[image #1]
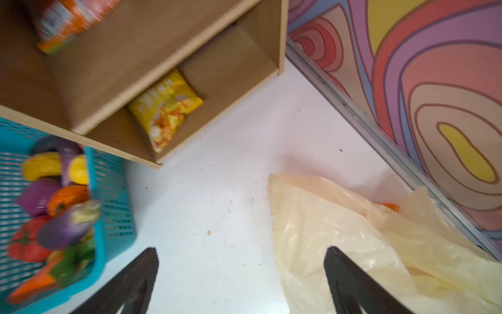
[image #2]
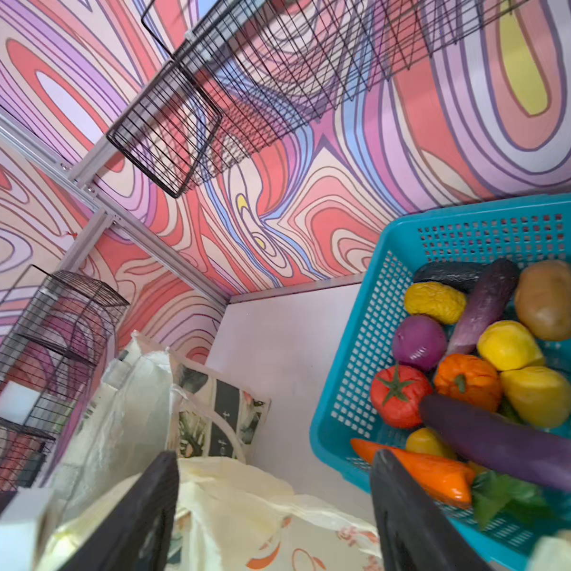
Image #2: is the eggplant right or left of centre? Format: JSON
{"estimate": "right"}
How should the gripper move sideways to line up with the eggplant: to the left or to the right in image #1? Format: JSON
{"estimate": "left"}
